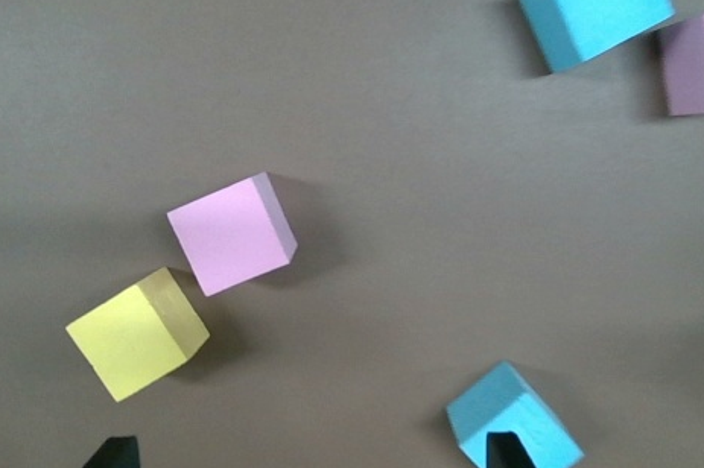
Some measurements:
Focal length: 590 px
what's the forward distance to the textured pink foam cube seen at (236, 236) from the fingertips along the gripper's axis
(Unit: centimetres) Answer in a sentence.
To be level with the textured pink foam cube seen at (236, 236), the gripper must still advance 21.6 centimetres.
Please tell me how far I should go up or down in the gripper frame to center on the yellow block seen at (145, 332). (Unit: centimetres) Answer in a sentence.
The up/down move of the end effector in its own frame that lines it up with the yellow block seen at (145, 332) is 3.5 centimetres down.
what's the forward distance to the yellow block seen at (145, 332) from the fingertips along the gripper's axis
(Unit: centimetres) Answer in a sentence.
To be level with the yellow block seen at (145, 332), the gripper must still advance 22.1 centimetres.
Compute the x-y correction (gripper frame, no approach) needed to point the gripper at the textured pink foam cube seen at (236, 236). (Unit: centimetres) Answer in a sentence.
Aligning the claw with the textured pink foam cube seen at (236, 236) in the tool frame takes 6.1 centimetres left and 2.9 centimetres up.
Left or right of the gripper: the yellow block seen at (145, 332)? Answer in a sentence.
Relative to my fingers, the yellow block seen at (145, 332) is on my left.
